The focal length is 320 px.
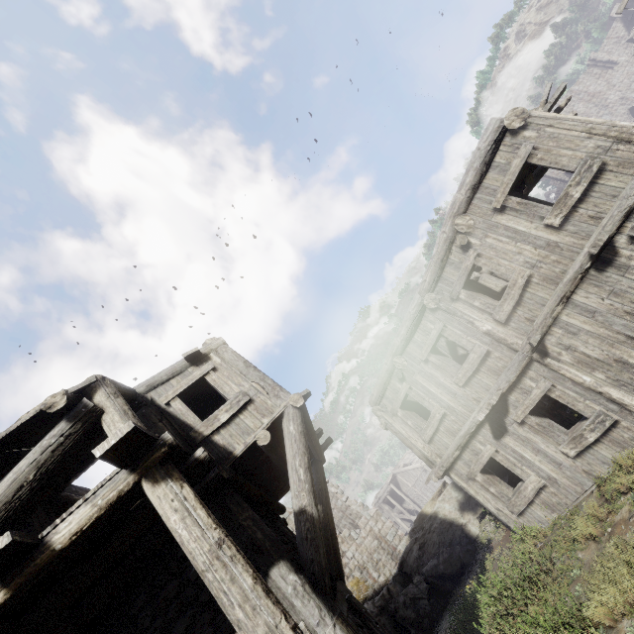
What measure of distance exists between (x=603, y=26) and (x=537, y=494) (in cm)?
9990

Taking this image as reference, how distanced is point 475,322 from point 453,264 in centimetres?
159

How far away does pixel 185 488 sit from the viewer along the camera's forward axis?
13.1 ft

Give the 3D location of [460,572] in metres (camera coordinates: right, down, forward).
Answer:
(5.37, 9.56, 11.88)

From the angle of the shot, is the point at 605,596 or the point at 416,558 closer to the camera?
the point at 605,596

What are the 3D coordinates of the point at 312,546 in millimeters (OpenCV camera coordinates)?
(-74, 3804, 5258)

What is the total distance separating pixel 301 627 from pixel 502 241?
26.9ft

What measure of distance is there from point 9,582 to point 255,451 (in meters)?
3.88

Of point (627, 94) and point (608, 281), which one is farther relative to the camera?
point (627, 94)

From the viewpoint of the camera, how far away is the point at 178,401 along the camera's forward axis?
7.18 metres

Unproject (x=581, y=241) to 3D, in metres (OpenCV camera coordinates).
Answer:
(5.39, -1.55, 6.47)

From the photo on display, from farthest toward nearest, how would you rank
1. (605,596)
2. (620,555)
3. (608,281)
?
(608,281)
(620,555)
(605,596)

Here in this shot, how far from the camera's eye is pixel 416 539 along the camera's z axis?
48.6 ft

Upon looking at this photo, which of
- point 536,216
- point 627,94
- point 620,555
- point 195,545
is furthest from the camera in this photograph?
point 627,94

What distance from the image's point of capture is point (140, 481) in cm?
404

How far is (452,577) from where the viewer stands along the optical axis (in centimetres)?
1212

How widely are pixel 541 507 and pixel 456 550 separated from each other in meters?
5.98

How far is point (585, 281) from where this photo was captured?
653 centimetres

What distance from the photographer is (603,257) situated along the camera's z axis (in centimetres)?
627

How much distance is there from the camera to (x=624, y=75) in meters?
35.9

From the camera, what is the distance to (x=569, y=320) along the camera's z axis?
22.5 feet

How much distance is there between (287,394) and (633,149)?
316 inches

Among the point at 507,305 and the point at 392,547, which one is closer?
the point at 507,305
